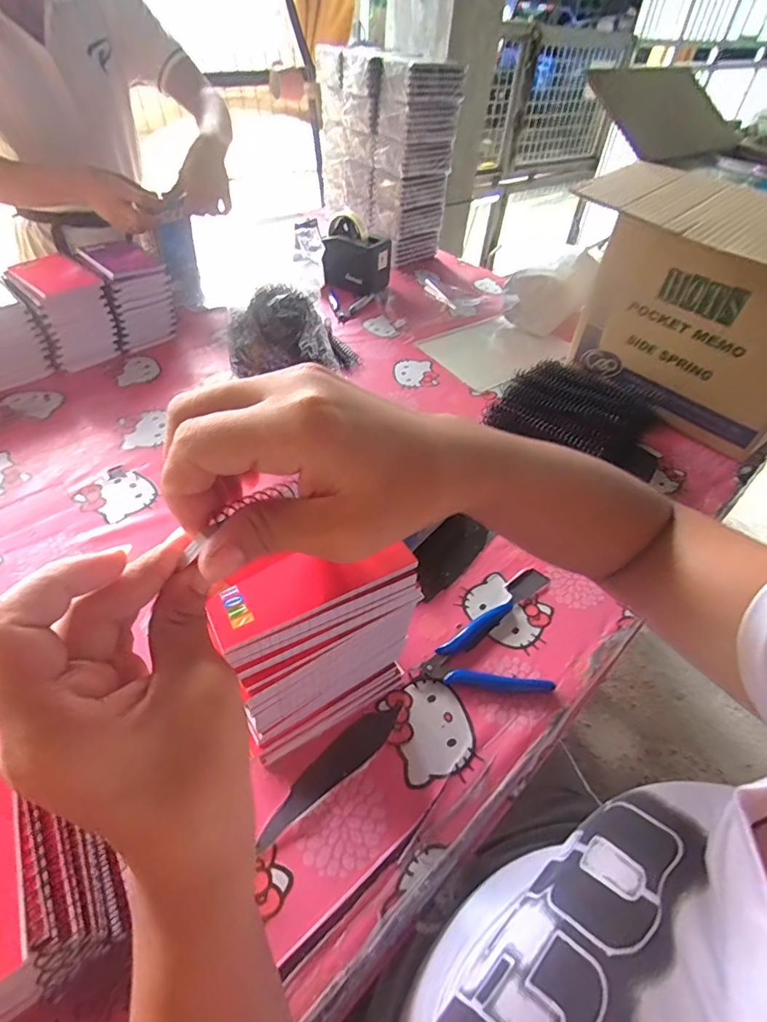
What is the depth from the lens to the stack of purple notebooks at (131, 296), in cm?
78.2
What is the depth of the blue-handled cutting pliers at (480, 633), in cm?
43.5
